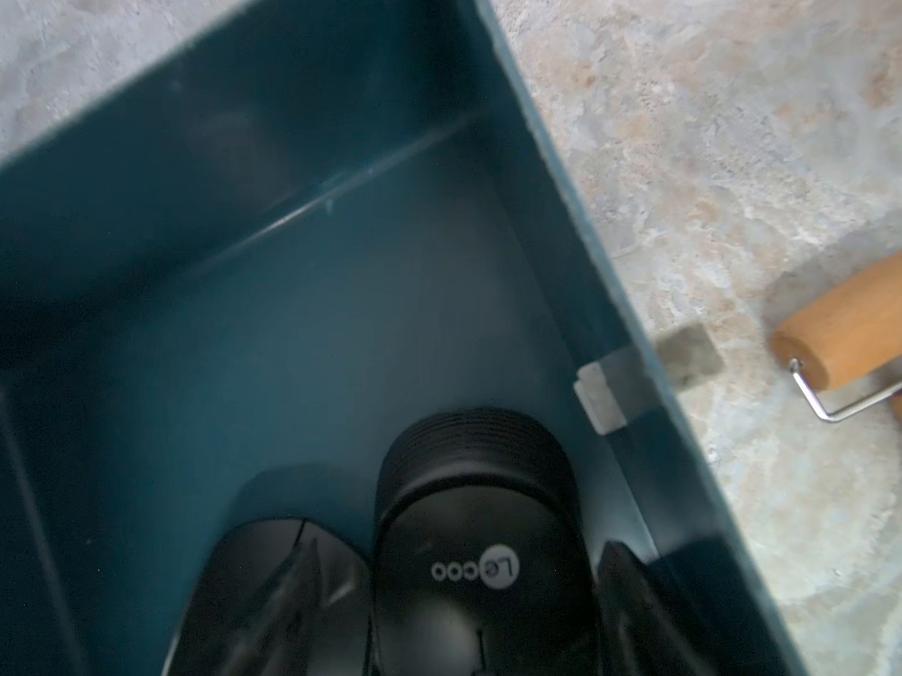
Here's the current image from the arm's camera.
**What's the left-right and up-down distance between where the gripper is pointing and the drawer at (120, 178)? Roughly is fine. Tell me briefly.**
Approximately 9cm to the left and 8cm up.

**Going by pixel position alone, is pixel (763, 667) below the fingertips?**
Yes.

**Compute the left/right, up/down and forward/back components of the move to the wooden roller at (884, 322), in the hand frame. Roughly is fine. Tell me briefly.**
Approximately 15cm to the right, 3cm up and 7cm forward.

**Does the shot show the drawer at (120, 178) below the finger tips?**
No.

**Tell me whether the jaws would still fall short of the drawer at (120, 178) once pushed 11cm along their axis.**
no

